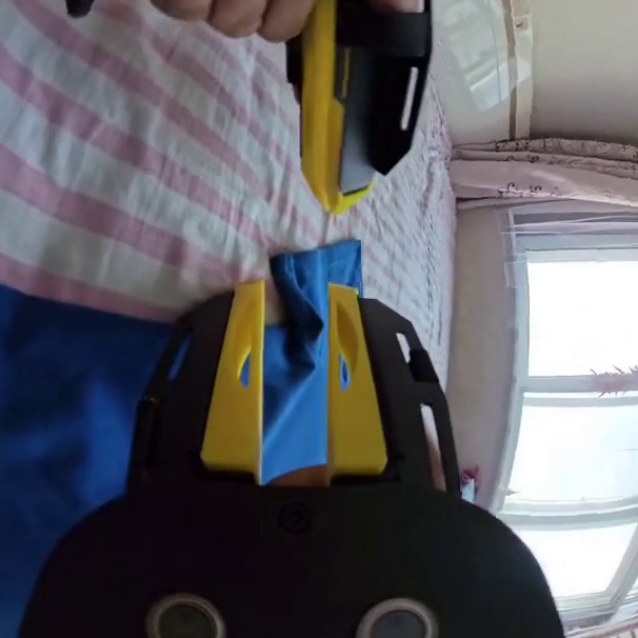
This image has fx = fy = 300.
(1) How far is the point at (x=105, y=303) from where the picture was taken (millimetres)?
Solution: Its depth is about 156 mm.
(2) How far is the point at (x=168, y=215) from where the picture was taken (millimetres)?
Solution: Its depth is about 192 mm.
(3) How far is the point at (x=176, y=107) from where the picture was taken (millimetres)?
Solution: Its depth is about 180 mm.
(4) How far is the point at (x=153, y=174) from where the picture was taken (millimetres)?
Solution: Its depth is about 174 mm.
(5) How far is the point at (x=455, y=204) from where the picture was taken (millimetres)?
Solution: Its depth is about 2457 mm.
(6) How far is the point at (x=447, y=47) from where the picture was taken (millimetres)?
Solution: Its depth is about 1296 mm.
